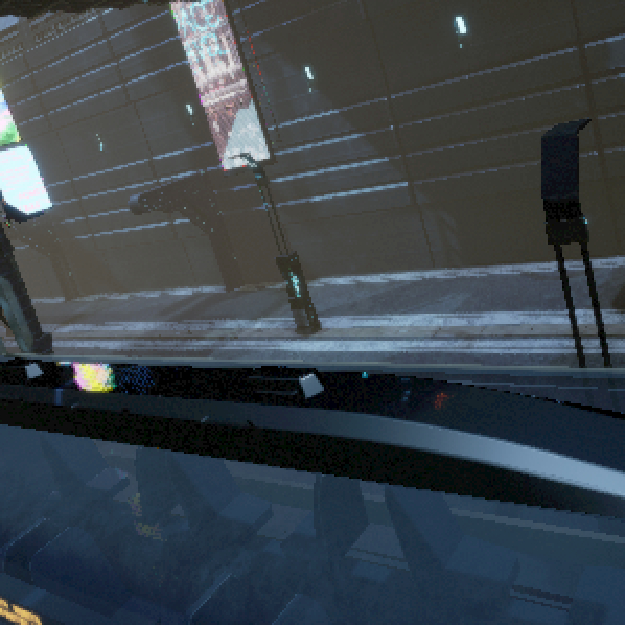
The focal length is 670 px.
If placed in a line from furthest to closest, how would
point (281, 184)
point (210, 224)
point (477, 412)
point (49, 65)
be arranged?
1. point (49, 65)
2. point (210, 224)
3. point (281, 184)
4. point (477, 412)

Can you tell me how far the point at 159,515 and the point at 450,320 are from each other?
12808 mm

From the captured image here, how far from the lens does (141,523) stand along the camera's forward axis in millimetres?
6635

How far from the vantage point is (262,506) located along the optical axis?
567 centimetres

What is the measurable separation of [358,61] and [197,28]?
681cm

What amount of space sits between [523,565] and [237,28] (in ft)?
64.2

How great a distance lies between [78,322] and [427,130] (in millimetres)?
18093

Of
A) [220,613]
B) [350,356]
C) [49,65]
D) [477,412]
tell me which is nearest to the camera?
[477,412]

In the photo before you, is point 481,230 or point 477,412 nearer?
point 477,412

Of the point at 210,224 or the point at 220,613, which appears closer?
the point at 220,613

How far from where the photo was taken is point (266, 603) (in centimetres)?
536

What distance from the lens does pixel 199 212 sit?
26.1m

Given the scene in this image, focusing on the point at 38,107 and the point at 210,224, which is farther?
the point at 38,107

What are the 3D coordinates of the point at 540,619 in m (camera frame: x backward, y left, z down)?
(-4.21, -1.40, 1.83)

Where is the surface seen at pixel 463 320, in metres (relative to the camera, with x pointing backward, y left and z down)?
(-17.51, -4.00, 0.12)

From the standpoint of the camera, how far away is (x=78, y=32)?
27.3 metres

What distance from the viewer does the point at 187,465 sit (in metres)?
5.66

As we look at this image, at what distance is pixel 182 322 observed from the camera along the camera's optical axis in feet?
82.7

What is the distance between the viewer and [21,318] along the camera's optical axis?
12964 millimetres

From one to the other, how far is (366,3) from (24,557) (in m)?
18.4

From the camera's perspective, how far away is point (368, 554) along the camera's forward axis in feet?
34.1

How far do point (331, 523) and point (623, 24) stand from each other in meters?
16.1

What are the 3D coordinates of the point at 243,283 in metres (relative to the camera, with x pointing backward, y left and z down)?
(-27.72, 2.76, -1.37)
